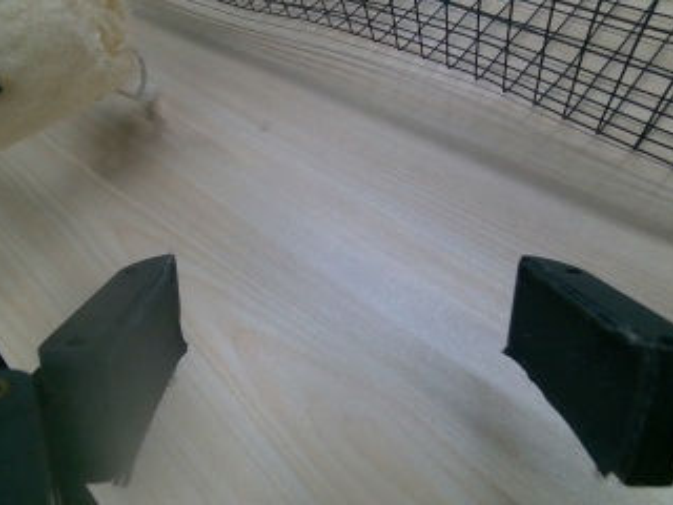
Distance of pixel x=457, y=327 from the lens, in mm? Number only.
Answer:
150
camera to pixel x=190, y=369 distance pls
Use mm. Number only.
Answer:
161
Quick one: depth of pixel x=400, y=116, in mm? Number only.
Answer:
196
